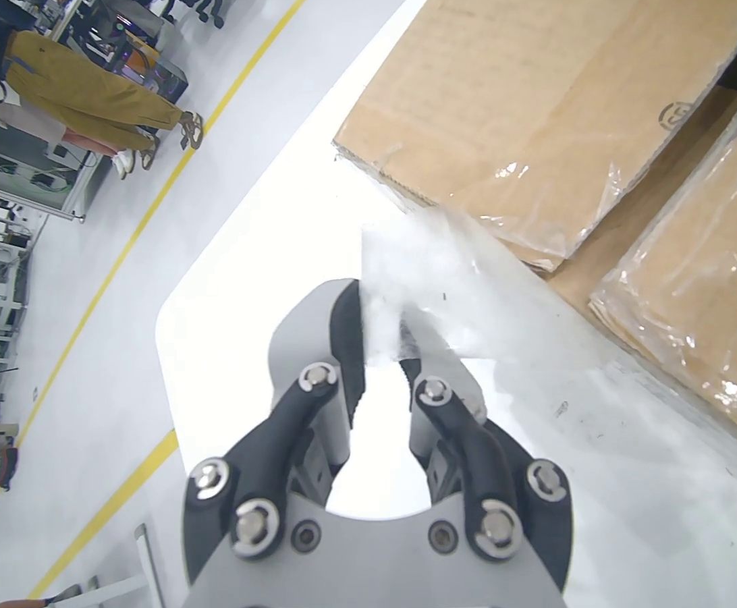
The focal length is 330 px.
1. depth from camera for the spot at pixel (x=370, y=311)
The camera is 11.1cm from the spot at pixel (x=370, y=311).
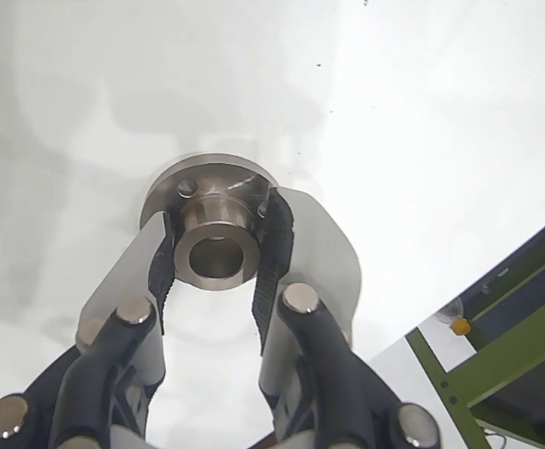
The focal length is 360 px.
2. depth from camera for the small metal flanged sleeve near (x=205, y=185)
The camera is 12.0cm from the small metal flanged sleeve near (x=205, y=185).
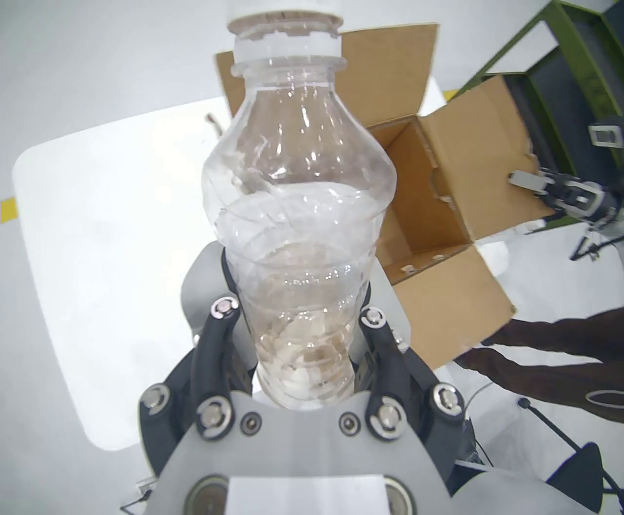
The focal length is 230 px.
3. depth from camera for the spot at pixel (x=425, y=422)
The camera is 6.5cm from the spot at pixel (x=425, y=422).
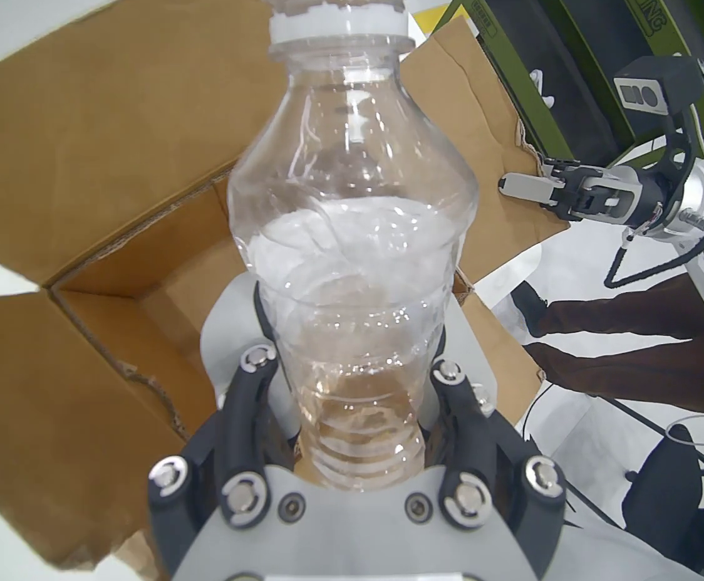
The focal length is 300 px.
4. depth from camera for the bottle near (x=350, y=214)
The camera is 7.5cm from the bottle near (x=350, y=214).
